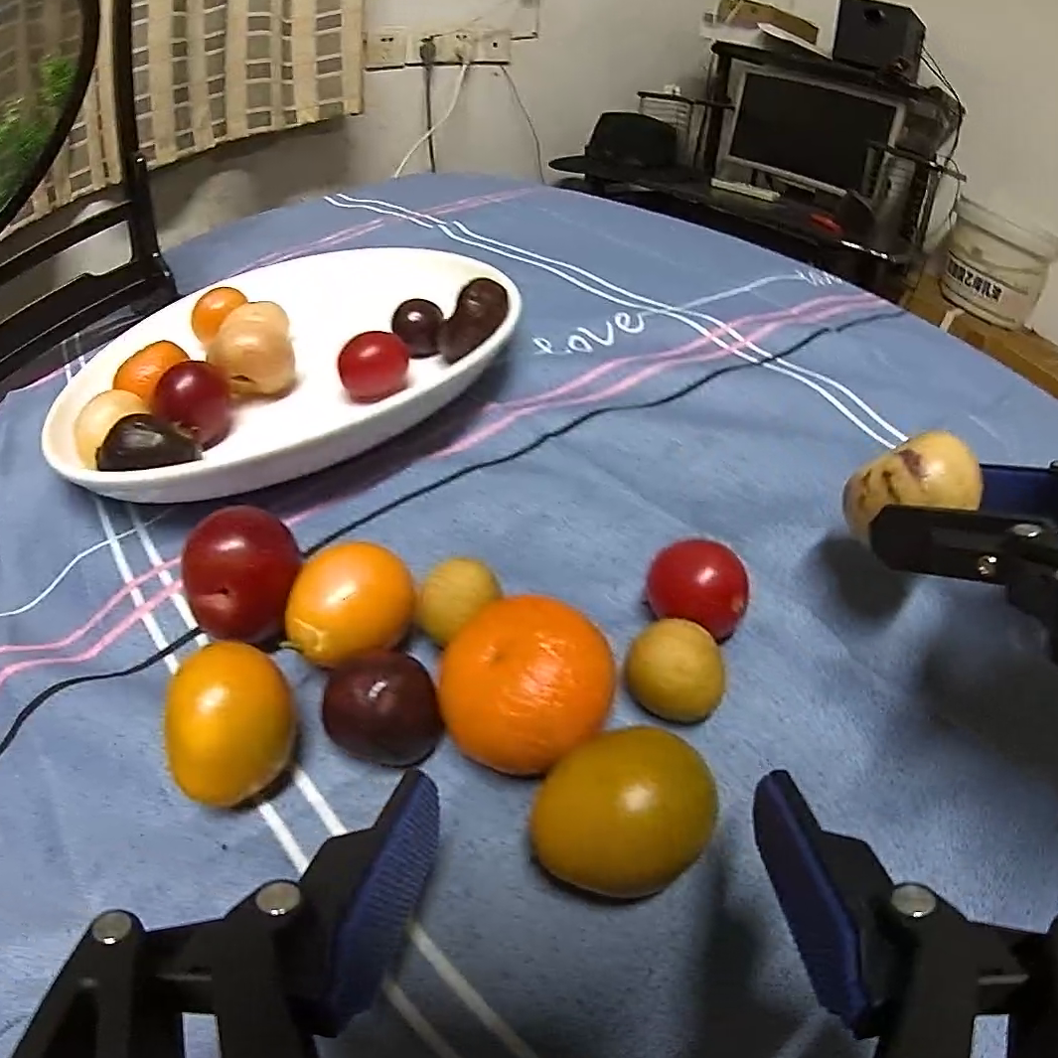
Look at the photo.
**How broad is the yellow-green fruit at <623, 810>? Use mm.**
41 mm.

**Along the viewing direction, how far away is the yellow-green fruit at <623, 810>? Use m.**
0.118 m.

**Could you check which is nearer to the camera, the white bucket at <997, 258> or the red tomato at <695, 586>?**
The red tomato.

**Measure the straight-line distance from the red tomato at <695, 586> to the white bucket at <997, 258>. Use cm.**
133.5 cm.

